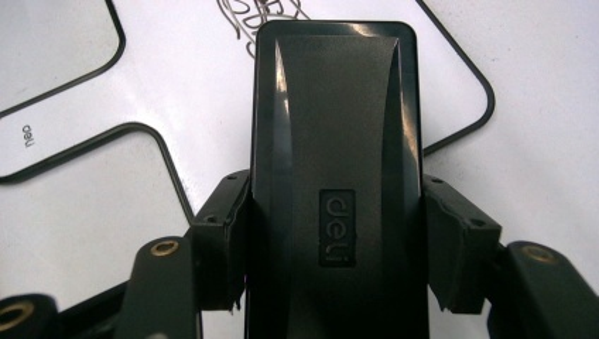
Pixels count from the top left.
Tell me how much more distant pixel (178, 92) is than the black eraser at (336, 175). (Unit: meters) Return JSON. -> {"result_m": 0.088}
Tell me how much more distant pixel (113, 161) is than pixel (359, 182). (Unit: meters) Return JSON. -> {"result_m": 0.081}
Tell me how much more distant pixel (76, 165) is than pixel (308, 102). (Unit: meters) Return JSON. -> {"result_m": 0.077}
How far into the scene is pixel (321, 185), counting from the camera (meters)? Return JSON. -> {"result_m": 0.076}
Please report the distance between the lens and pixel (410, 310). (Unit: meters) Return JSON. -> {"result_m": 0.072}
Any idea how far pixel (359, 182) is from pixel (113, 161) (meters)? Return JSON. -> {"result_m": 0.137}
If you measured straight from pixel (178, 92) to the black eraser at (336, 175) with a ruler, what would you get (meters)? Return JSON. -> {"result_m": 0.122}
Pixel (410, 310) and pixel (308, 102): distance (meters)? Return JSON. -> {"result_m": 0.056}
